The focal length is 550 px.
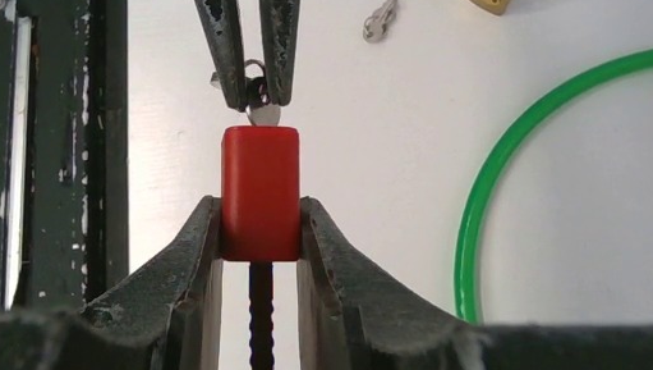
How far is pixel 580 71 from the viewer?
1.266 ft

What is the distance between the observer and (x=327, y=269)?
9.7cm

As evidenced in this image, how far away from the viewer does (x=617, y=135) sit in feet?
1.235

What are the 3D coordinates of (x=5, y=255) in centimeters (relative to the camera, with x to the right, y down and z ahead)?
(-22.5, 5.0, 36.7)

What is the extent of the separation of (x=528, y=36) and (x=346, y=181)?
0.533 feet

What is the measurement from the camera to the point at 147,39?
40.2 centimetres

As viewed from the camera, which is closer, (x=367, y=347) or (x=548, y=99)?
(x=367, y=347)

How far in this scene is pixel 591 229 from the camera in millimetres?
365

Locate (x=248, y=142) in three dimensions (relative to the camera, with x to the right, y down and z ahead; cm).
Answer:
(-1.8, -1.0, 12.3)

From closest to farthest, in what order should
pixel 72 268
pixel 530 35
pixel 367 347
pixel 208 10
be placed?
pixel 367 347
pixel 208 10
pixel 72 268
pixel 530 35

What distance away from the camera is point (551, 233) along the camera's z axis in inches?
14.38

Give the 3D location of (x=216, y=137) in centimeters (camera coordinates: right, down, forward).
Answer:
(-7.9, -3.4, 38.5)

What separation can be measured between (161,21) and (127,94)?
62mm

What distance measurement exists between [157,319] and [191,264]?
2.4 centimetres

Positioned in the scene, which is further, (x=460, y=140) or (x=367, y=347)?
(x=460, y=140)

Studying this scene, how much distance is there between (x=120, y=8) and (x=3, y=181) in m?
0.159

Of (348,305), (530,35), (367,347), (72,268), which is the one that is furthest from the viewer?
(530,35)

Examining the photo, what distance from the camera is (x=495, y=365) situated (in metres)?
0.037

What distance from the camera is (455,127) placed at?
0.381 metres

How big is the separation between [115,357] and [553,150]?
0.374 m

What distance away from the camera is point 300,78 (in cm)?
39.2

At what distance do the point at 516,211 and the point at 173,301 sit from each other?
322 millimetres

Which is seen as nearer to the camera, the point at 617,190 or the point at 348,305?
the point at 348,305
